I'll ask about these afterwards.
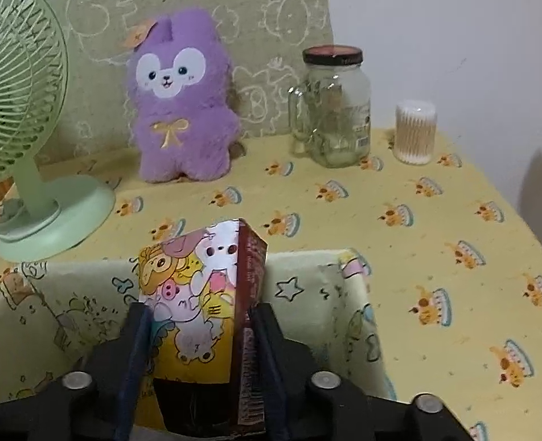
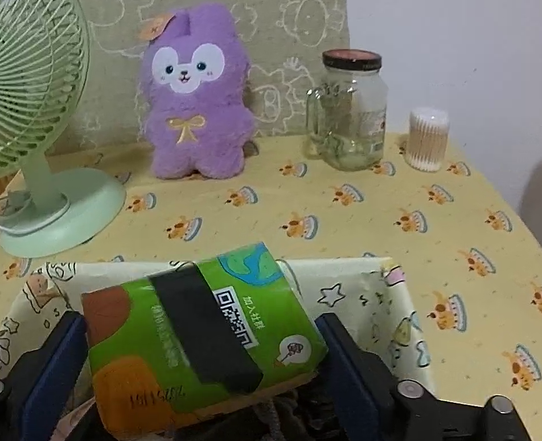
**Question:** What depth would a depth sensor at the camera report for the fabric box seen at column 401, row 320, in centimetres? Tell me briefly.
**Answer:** Approximately 14.3 cm.

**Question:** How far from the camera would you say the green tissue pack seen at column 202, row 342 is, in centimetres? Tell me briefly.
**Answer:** 10.0 cm from the camera.

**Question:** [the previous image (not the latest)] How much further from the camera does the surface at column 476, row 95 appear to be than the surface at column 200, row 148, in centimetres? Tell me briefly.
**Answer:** Something like 9.5 cm.

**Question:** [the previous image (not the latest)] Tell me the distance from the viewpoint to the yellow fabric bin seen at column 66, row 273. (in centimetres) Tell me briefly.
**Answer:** Close to 16.6 cm.

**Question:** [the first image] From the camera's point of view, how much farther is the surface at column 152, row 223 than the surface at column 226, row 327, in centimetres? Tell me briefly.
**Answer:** Just about 26.2 cm.

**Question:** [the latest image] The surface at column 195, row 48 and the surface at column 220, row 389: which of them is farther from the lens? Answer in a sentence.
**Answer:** My answer is the surface at column 195, row 48.

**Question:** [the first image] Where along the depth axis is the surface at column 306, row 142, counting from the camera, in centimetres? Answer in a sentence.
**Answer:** The depth is 44.4 cm.

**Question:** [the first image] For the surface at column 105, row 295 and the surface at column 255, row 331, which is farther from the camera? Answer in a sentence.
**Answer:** I'd go with the surface at column 105, row 295.

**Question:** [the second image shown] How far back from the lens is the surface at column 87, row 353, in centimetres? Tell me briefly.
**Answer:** Roughly 9.5 cm from the viewpoint.

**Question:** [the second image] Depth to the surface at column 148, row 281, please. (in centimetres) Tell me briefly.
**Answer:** Looks like 11.2 cm.

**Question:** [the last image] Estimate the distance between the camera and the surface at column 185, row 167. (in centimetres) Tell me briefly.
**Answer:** Close to 42.0 cm.

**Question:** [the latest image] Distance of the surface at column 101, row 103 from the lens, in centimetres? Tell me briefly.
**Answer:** 46.6 cm or so.

